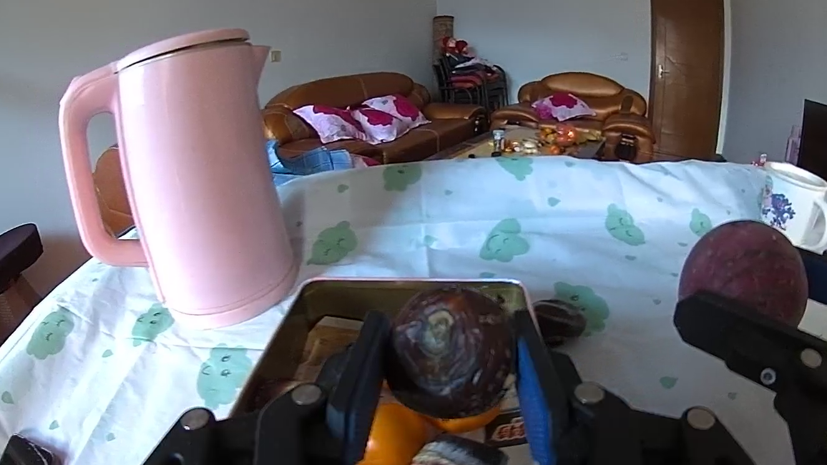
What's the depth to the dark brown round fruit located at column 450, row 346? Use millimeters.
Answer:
98 mm
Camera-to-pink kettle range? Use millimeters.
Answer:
207 mm
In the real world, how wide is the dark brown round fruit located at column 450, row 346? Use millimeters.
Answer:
35 mm
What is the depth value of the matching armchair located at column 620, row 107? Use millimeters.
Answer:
3379 mm
